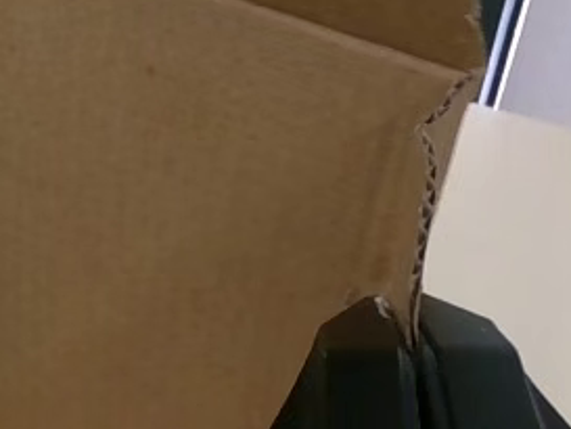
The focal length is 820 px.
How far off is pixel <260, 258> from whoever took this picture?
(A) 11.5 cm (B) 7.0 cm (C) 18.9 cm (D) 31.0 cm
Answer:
A
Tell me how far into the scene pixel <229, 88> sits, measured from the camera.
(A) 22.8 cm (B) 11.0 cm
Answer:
B
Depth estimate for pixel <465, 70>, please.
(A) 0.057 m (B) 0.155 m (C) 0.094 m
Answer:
C
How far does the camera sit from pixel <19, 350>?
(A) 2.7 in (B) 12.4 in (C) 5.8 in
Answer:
C
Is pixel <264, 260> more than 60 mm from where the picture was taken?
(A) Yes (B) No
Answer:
A
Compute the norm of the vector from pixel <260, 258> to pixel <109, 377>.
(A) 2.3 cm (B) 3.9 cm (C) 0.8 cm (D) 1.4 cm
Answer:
B
